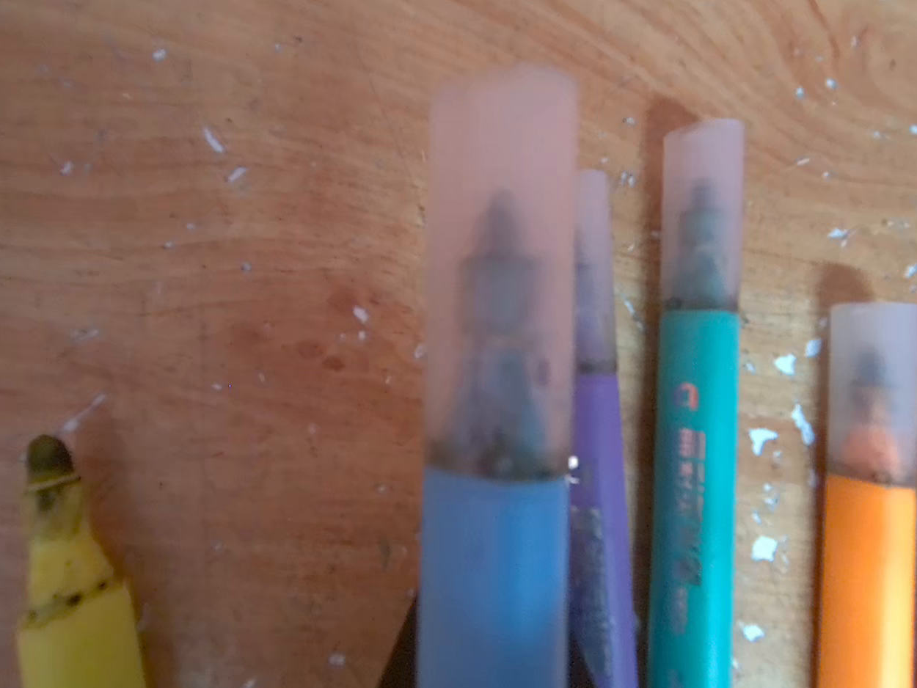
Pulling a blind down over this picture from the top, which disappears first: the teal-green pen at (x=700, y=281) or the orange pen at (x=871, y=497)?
the teal-green pen
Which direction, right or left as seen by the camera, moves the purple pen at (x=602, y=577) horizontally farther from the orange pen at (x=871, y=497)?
left
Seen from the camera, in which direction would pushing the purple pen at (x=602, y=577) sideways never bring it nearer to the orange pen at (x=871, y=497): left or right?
left
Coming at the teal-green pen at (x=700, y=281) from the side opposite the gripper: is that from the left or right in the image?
right
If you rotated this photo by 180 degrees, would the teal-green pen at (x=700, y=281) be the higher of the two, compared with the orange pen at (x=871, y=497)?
no
